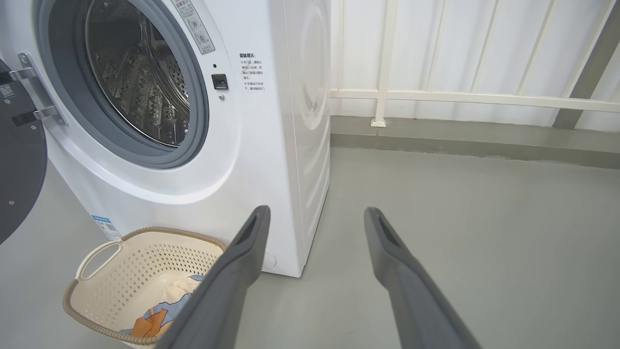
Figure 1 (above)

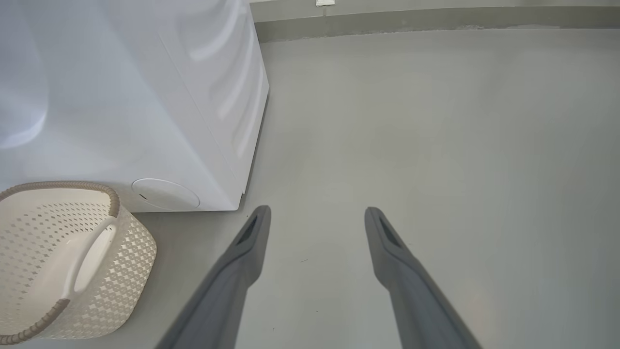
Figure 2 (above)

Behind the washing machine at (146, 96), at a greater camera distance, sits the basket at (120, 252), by 9 cm.
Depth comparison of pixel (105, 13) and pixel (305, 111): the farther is pixel (305, 111).
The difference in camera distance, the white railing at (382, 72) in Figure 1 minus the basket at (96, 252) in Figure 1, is 55 cm.
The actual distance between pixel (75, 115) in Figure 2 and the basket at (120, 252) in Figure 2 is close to 19 cm.
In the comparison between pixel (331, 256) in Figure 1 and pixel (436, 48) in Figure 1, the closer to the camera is pixel (331, 256) in Figure 1.
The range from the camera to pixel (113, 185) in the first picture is 51 cm.
